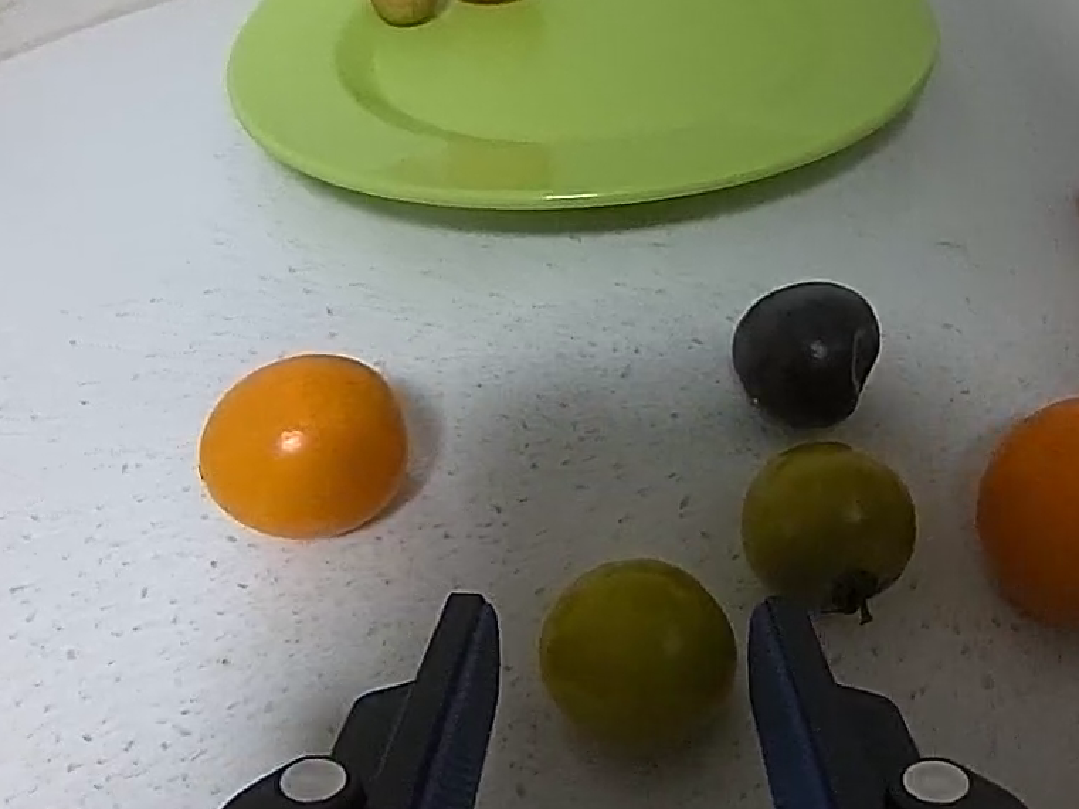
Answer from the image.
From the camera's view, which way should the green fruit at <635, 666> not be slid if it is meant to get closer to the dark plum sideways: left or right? Left.
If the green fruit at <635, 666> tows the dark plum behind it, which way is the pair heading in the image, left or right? Left.
